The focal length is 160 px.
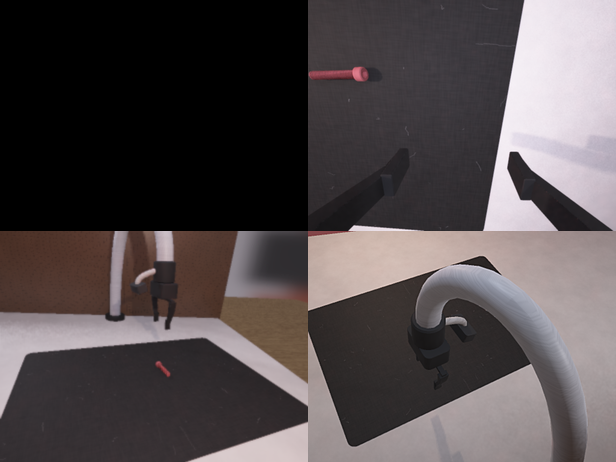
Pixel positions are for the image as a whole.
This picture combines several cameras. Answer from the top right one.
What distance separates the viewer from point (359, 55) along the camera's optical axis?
0.567ft

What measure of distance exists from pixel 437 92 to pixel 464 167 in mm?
114

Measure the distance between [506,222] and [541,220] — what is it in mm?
57

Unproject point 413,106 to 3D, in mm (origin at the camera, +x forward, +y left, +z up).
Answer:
(193, 61, 11)

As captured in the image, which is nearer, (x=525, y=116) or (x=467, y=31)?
(x=467, y=31)

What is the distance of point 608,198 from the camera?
0.783ft

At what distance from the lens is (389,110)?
19.5cm

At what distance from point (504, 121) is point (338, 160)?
242 millimetres

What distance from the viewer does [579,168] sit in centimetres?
22.1

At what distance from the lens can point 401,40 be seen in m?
0.167

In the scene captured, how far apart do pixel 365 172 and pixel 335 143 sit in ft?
0.193

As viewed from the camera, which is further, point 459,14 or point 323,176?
point 323,176

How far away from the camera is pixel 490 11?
0.512 feet

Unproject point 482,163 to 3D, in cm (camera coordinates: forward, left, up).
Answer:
(22.1, -3.0, -6.9)

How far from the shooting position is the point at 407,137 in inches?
8.20

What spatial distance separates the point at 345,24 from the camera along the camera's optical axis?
0.162 meters
